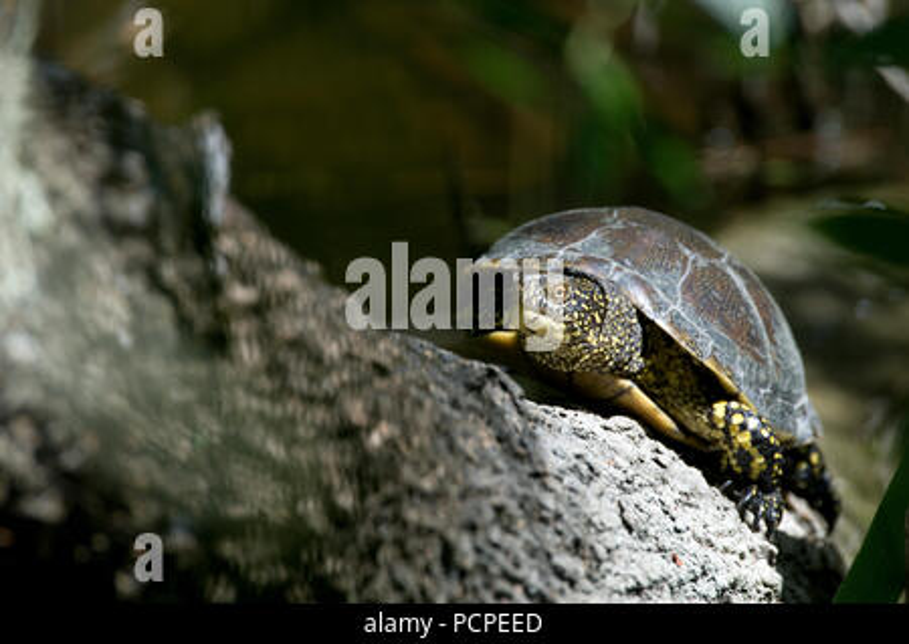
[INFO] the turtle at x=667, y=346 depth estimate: 40.1 cm
